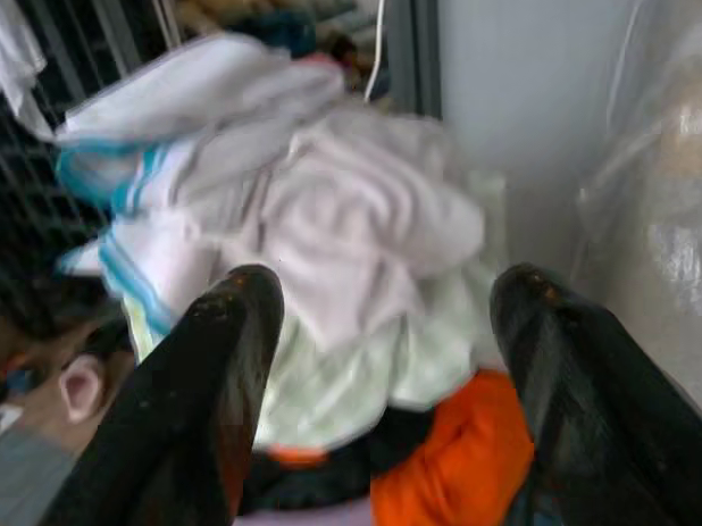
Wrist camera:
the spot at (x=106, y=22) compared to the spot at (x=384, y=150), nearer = the spot at (x=384, y=150)
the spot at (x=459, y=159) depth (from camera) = 377 mm
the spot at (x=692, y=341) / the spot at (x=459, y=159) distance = 213 mm
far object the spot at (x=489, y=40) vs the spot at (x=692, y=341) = the spot at (x=489, y=40)
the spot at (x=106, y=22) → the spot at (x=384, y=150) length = 1045 mm
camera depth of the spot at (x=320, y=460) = 322 mm
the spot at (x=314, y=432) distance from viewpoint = 287 mm
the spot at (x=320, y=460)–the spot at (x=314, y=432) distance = 48 mm
